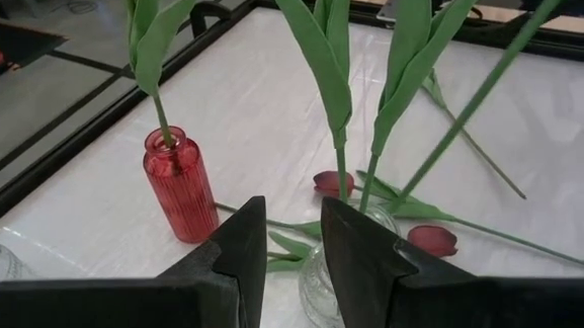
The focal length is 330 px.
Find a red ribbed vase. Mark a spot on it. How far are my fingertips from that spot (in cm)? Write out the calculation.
Where the fingertips would meet: at (293, 213), depth ≈ 11.0 cm
Red ribbed vase: at (180, 185), depth ≈ 29.1 cm
Ahead = object depth - fingertip depth = 29.1 - 11.0 = 18.1 cm
Right of the fingertips ≈ -8.4 cm
Down from the fingertips ≈ 0.7 cm
Straight-line distance = √(ahead² + right² + down²) = √(18.1² + (-8.4)² + 0.7²) = 20.0 cm
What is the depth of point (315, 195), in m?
0.394
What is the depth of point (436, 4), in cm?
62.2
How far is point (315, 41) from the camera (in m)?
0.148
